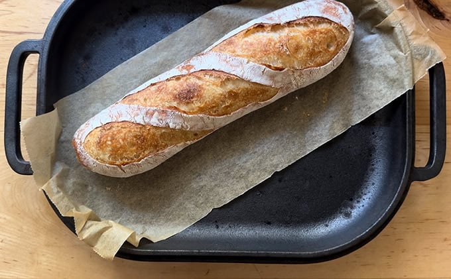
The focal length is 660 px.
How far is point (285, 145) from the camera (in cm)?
62.9
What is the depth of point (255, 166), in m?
0.625
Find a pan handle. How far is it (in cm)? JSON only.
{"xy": [16, 105], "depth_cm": 59.0}
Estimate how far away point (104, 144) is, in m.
0.593
